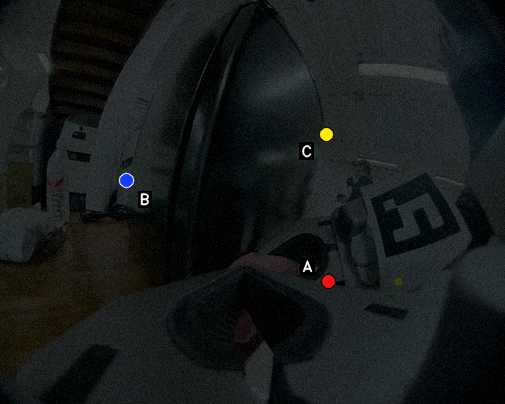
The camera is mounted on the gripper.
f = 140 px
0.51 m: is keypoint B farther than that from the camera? Yes
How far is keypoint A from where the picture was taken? 0.10 m from the camera.
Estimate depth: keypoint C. About 3.42 m from the camera.
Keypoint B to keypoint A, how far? approx 1.52 m
